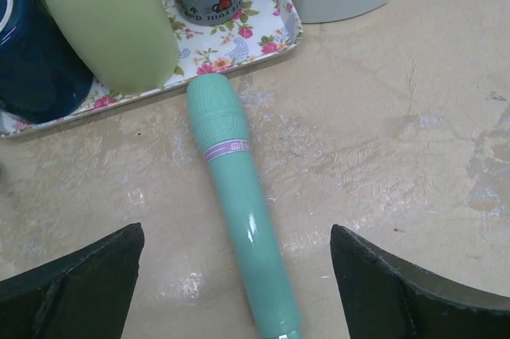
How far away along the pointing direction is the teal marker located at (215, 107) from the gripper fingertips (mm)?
Approx. 118 mm.
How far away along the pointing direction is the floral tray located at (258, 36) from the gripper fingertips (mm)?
Approx. 223 mm.
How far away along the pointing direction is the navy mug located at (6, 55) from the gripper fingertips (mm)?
Approx. 124 mm.
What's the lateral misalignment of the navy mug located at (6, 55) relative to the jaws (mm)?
From here, 159 mm left.
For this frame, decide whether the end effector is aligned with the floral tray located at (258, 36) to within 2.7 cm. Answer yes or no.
Yes
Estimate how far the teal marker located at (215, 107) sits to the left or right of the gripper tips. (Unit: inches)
From here, 0.8 in left.
